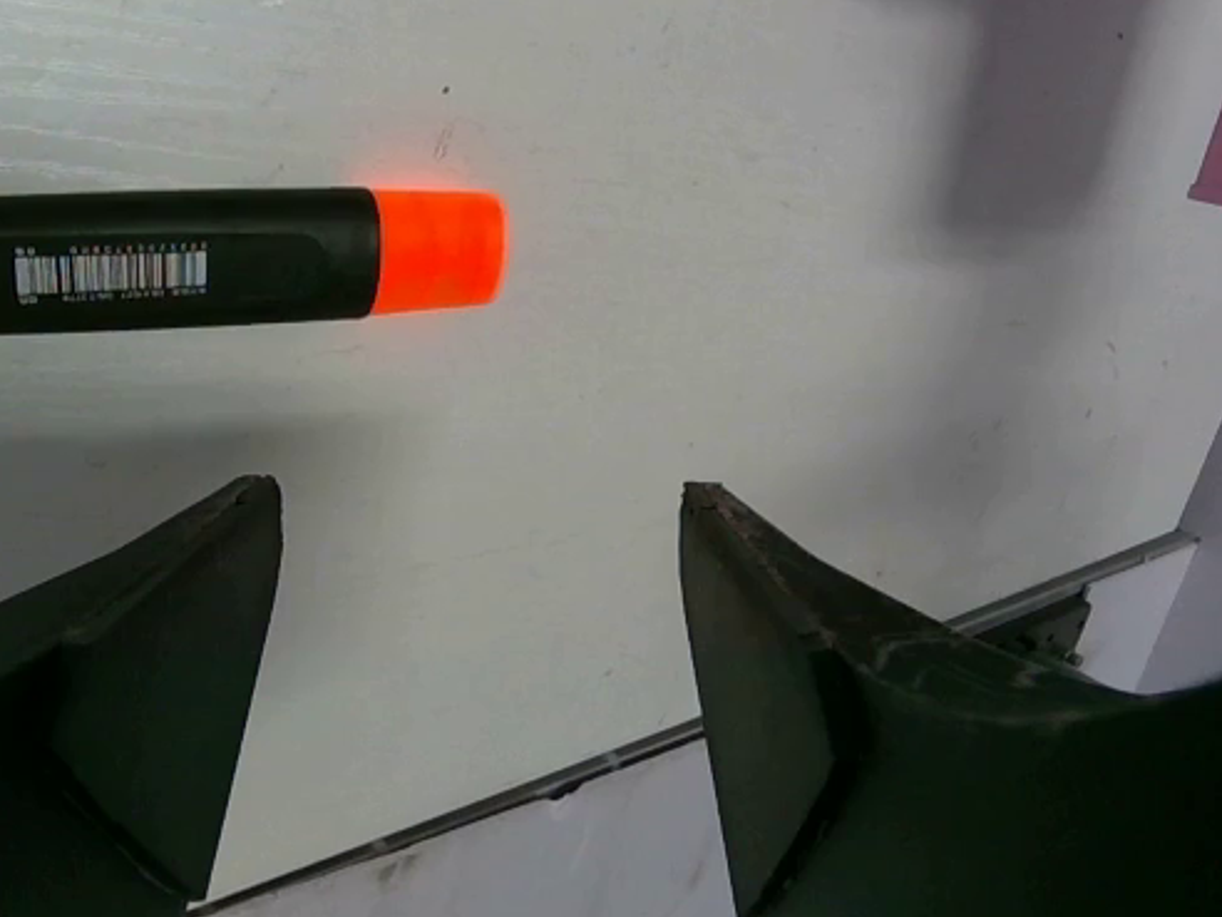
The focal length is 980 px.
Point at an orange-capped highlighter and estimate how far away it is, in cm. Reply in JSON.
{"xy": [85, 259], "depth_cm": 16.9}
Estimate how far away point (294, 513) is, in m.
0.229
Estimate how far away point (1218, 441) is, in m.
0.684
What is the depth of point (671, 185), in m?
0.264
